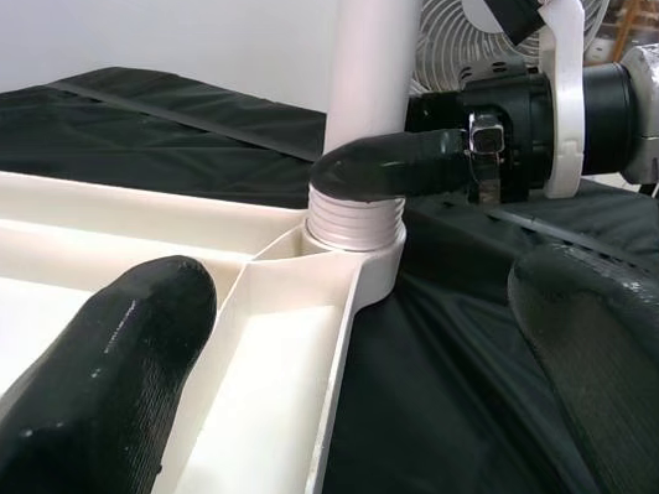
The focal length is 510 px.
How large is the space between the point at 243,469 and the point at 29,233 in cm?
17.3

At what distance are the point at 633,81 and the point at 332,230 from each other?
0.149 metres

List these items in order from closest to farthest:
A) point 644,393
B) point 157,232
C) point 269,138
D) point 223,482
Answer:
point 644,393 → point 223,482 → point 157,232 → point 269,138

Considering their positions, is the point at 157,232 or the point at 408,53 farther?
the point at 157,232

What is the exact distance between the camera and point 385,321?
26.0cm

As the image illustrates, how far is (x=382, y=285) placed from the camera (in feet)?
0.879

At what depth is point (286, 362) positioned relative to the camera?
0.219m

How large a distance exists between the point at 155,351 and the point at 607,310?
6.7 centimetres

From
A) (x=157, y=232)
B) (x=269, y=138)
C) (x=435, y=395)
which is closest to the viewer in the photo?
(x=435, y=395)

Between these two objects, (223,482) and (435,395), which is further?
(435,395)

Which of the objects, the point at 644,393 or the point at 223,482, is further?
the point at 223,482

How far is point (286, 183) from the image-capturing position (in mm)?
364

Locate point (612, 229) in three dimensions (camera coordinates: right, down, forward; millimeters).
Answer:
(202, -13, 354)

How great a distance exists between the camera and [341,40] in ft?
0.749

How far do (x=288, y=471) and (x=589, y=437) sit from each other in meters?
0.124

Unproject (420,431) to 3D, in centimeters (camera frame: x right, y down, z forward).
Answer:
(3.7, 7.6, 20.5)

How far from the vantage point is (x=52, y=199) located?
274 millimetres

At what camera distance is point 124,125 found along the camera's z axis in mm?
430

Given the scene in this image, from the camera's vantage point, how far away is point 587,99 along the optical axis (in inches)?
8.05

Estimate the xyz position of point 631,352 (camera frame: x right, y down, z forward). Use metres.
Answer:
(0.041, 0.014, 0.068)

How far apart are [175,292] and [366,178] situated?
0.154 meters

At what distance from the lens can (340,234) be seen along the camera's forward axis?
0.834 ft

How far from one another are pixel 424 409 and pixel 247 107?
365mm
